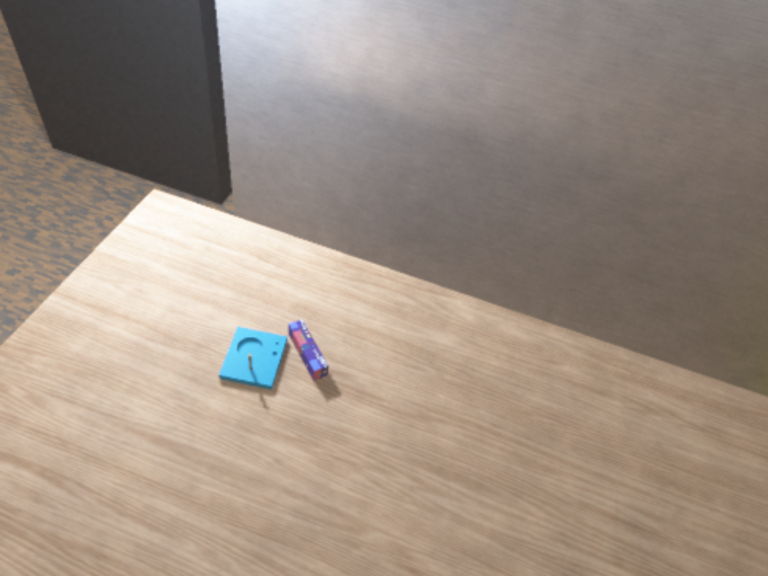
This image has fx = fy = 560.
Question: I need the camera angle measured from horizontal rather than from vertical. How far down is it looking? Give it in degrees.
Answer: 48 deg

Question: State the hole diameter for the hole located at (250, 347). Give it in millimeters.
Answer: 36mm

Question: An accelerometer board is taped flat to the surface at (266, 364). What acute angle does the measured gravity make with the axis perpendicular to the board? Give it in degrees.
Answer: 1 deg

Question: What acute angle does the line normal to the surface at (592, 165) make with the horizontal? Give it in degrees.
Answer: 0 deg

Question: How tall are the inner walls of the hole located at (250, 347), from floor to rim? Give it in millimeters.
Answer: 5mm

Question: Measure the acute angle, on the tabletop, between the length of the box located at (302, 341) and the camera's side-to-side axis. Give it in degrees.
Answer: 61 deg

